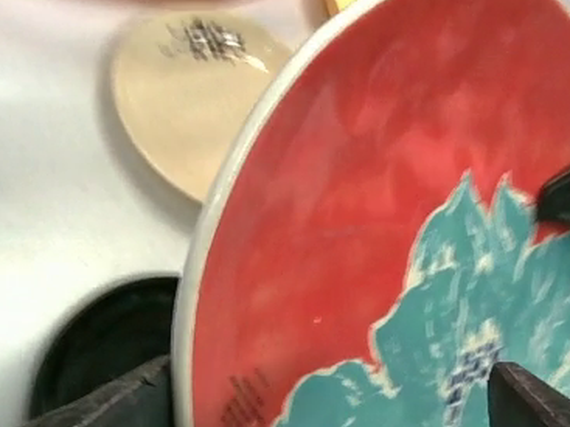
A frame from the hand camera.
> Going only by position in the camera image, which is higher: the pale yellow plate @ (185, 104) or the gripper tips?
the pale yellow plate @ (185, 104)
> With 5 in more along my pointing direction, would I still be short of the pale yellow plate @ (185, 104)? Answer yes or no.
yes
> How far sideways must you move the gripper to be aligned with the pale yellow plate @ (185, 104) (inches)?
left by 4
